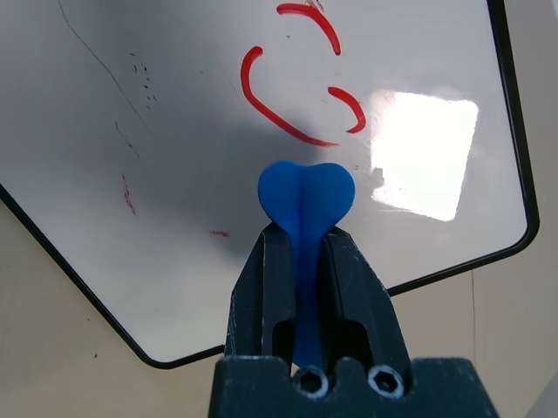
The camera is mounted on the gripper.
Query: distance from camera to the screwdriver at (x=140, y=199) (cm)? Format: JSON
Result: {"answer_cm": null}
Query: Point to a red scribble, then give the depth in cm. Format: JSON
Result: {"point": [259, 105], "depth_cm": 14.8}
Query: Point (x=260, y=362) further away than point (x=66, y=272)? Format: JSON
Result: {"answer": false}
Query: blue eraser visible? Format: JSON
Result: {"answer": true}
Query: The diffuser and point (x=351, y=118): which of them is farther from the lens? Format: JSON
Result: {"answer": null}
